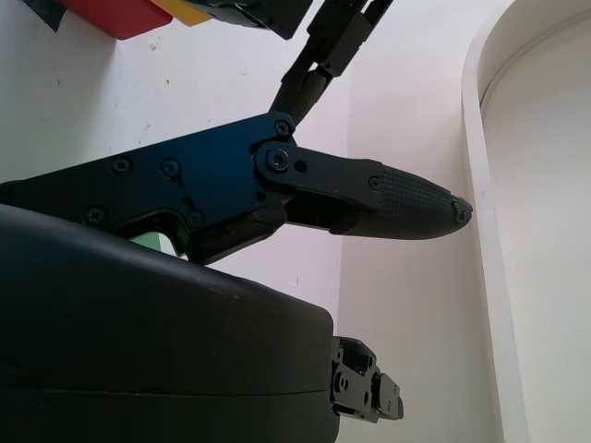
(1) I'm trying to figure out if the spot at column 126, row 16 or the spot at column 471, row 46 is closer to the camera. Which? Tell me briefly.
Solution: Closer: the spot at column 126, row 16
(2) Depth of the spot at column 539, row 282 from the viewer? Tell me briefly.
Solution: Close to 729 mm.
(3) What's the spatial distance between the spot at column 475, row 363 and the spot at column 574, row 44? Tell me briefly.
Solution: It comes to 798 mm.
